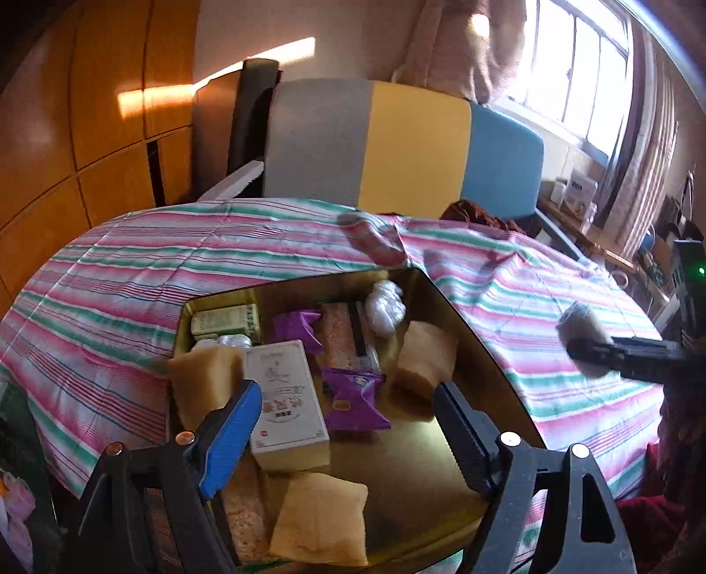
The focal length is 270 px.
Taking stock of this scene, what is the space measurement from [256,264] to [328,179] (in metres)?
0.678

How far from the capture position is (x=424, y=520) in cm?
16.3

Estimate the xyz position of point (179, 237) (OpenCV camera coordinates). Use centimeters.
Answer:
(-32.0, -13.6, 43.5)

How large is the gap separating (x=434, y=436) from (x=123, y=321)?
0.405m

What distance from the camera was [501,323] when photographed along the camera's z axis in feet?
1.132

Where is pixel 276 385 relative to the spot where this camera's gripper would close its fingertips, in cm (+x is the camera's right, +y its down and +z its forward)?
(-5.2, 2.2, 6.0)

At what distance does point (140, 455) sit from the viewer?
0.060 m

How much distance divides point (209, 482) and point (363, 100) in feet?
3.508

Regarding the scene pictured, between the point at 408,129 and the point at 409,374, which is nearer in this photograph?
the point at 409,374

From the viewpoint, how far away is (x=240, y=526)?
0.129m

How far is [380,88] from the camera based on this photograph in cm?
74.1

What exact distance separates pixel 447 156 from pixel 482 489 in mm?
1042

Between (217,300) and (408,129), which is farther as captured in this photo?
(408,129)

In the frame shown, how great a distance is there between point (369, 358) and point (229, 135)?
1.187 m

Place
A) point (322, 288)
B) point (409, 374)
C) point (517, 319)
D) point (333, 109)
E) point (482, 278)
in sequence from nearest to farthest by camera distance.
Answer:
1. point (409, 374)
2. point (322, 288)
3. point (517, 319)
4. point (482, 278)
5. point (333, 109)

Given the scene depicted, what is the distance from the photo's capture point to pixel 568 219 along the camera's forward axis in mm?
900

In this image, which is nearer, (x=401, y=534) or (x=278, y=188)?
(x=401, y=534)

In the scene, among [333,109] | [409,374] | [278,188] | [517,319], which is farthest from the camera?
[278,188]

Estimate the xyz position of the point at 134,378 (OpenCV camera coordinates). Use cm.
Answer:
(-23.4, 7.7, 22.5)

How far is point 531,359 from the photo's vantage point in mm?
302

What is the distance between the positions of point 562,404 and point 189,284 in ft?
1.752

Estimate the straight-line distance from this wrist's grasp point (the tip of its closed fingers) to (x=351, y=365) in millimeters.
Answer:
122

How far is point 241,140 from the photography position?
0.892 meters

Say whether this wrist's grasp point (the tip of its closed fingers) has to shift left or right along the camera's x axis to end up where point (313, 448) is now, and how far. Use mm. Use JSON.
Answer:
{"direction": "left", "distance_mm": 23}

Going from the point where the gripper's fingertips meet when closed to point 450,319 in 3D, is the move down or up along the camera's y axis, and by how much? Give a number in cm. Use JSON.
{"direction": "up", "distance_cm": 2.4}

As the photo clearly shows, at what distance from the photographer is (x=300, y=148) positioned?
2.847 feet

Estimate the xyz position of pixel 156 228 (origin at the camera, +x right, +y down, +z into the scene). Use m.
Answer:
(-0.409, -0.173, 0.461)
